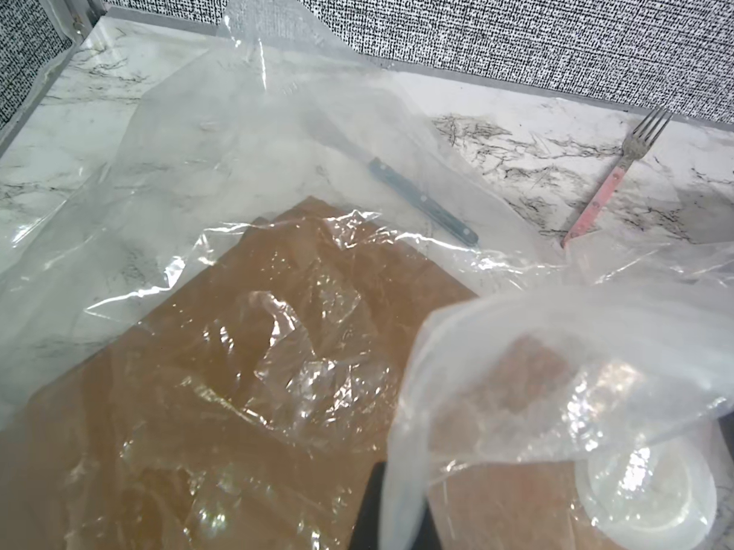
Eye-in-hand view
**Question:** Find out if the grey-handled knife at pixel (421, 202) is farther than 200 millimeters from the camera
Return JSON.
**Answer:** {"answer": true}

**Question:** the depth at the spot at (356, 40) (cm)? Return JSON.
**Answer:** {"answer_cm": 43.9}

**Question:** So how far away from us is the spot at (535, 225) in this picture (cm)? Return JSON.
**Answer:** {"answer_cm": 35.0}

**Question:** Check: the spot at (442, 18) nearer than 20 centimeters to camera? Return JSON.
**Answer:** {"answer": false}

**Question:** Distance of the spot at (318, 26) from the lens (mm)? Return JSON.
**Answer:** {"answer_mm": 429}

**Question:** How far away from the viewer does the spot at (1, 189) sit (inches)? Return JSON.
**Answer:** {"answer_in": 12.2}

